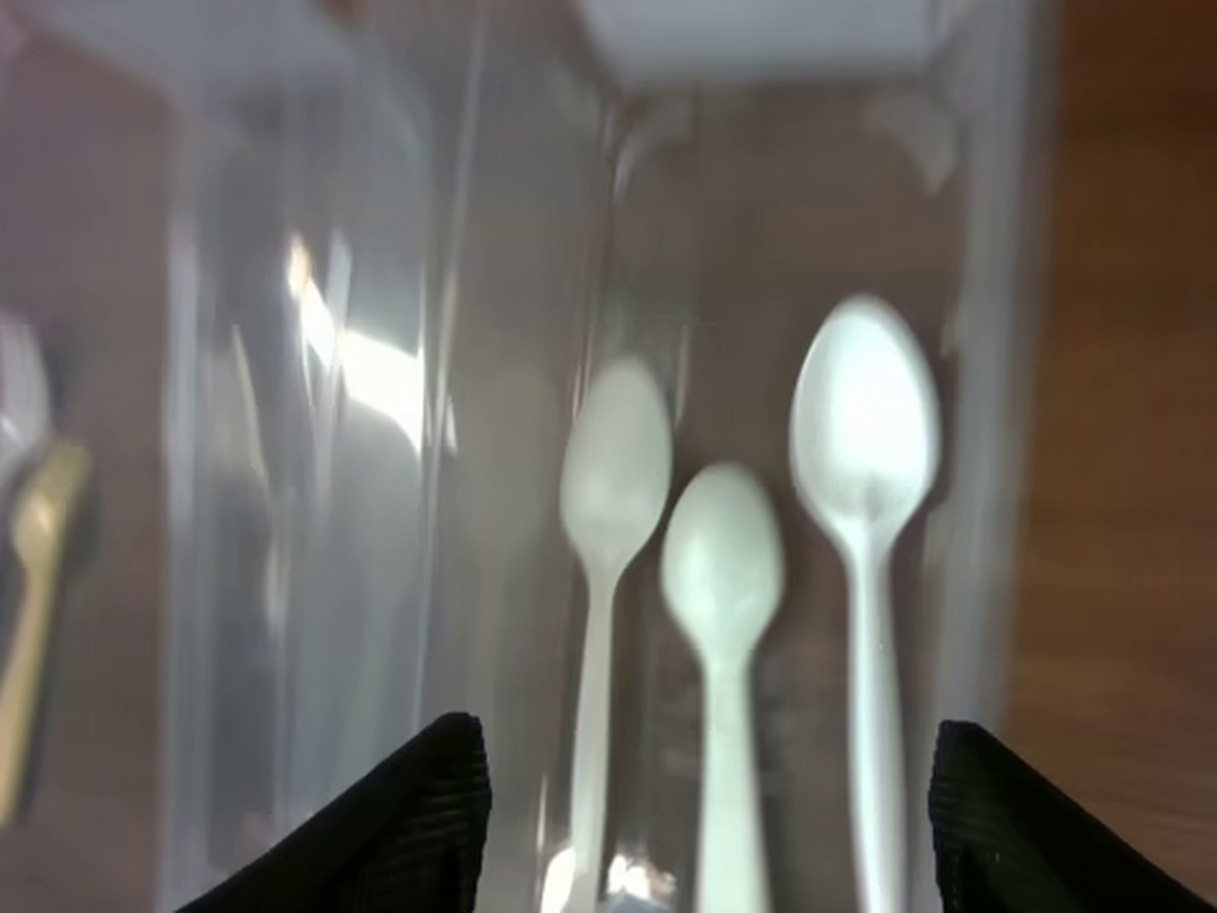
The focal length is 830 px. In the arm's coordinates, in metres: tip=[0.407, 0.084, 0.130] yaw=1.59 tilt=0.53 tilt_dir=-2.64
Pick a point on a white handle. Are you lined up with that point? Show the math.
White handle: at (734, 840)
Going straight down, the gripper lands at: (844, 592)
Gap right in the picture ≈ -0.032 m
Gap up in the picture ≈ -0.074 m
Picture right, in the arm's axes = (cos(yaw), sin(yaw)) = (cos(1.59), sin(1.59)) = (-0.019, 1.000)
Picture up, in the arm's axes = (-sin(yaw), cos(yaw)) = (-1.000, -0.019)
Move = gap right * picture right + gap up * picture up = -0.032 * (-0.019, 1.000) + (-0.074) * (-1.000, -0.019) = (0.075, -0.031) m
Goal = tip + move = (0.407, 0.084) + (0.075, -0.031) = (0.482, 0.053) m
Length of the move = sqrt(0.075^2 + (-0.031)^2) = 0.081 m
Lined up (within 0.02 m)? 0.081 >= 0.02, so no
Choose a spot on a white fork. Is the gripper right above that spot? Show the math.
White fork: at (19, 429)
Going straight down, the gripper lands at: (844, 592)
Gap right in the picture ≈ -0.341 m
Gap up in the picture ≈ 0.052 m
Picture right, in the arm's axes = (cos(yaw), sin(yaw)) = (cos(1.59), sin(1.59)) = (-0.019, 1.000)
Picture up, in the arm's axes = (-sin(yaw), cos(yaw)) = (-1.000, -0.019)
Move = gap right * picture right + gap up * picture up = -0.341 * (-0.019, 1.000) + 0.052 * (-1.000, -0.019) = (-0.046, -0.342) m
Goal = tip + move = (0.407, 0.084) + (-0.046, -0.342) = (0.361, -0.258) m
Length of the move = sqrt((-0.046)^2 + (-0.342)^2) = 0.345 m
Lined up (within 0.02 m)? 0.345 >= 0.02, so no
